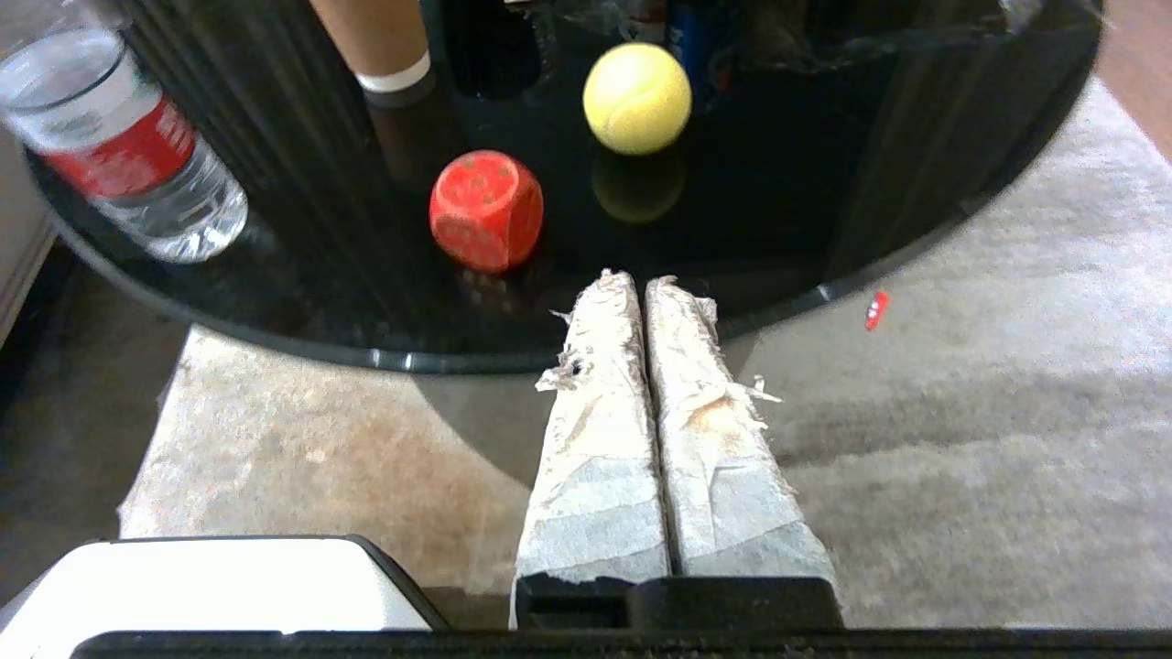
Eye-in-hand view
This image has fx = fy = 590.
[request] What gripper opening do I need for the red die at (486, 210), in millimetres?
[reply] 63
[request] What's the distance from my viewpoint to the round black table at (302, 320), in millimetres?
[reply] 342
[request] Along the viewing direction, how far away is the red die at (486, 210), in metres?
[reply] 0.309
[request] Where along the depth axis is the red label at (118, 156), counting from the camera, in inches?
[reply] 11.8
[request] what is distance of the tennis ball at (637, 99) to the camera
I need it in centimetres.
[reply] 34.1
